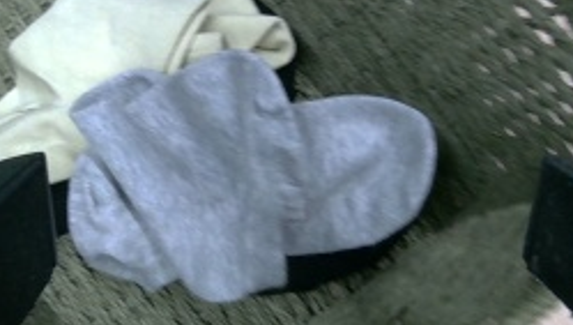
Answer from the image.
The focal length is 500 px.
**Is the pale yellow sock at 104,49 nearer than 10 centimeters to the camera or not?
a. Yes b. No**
b

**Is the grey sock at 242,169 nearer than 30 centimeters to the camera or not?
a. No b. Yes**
b

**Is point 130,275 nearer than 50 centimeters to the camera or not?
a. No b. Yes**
b

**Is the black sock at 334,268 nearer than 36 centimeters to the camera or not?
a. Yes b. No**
a

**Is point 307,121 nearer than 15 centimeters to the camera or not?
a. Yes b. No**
b

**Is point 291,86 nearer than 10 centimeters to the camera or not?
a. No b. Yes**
a

